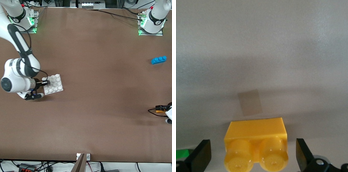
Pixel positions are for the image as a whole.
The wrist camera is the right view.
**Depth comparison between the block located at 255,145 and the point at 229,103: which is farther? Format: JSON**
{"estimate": "point at 229,103"}

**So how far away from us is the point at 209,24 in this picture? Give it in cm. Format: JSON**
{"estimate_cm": 15.7}

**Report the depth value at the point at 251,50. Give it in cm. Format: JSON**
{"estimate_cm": 16.3}

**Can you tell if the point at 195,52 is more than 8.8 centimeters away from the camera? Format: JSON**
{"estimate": true}

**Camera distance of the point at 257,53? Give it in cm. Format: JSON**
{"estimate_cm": 16.4}

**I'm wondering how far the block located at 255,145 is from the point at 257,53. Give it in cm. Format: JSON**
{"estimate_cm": 10.0}

